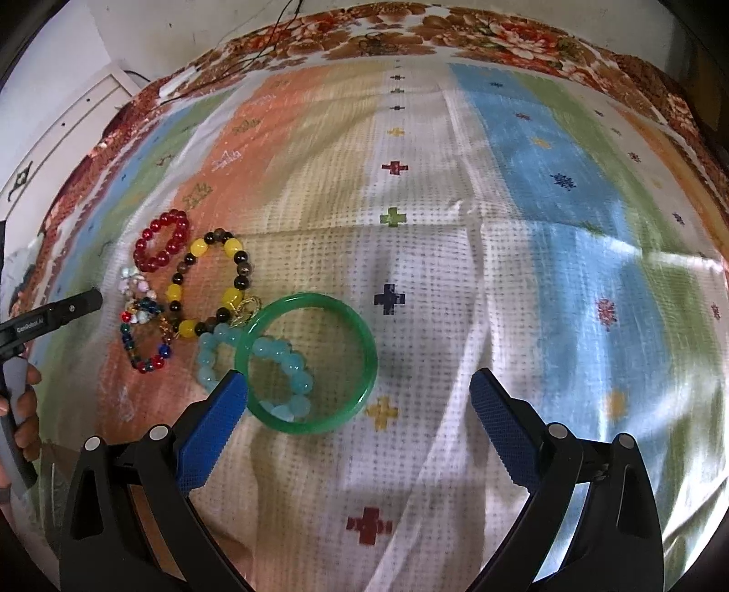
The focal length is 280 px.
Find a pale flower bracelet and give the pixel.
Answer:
[135, 280]

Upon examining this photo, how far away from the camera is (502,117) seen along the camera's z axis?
22.6cm

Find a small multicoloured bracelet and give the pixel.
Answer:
(146,346)

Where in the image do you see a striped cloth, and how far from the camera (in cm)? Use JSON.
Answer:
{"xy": [424, 255], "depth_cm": 15.5}

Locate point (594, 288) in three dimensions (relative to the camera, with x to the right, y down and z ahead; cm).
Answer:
(14.4, -0.6, 13.1)

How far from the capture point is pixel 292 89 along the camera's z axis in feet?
1.05

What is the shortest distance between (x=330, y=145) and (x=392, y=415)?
8.83 inches

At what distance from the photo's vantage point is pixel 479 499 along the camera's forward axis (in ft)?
0.32

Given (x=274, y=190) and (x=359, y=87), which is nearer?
(x=274, y=190)

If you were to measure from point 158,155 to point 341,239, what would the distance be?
397mm

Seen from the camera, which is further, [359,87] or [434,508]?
[359,87]

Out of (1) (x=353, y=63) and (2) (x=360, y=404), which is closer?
(2) (x=360, y=404)

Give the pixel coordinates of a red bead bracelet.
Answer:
(162, 246)

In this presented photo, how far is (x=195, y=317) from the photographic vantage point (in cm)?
16.6

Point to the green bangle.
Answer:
(365, 337)

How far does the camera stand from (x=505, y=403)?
0.267 ft

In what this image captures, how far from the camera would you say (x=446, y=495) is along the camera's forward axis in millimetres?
101

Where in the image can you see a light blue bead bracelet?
(260, 369)

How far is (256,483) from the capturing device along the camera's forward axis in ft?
0.37

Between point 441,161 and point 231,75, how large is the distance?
2.083 ft

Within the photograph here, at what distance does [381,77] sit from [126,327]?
0.42 meters

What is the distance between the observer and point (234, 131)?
0.29m

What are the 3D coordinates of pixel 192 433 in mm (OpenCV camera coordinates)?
(-51, 40, 65)
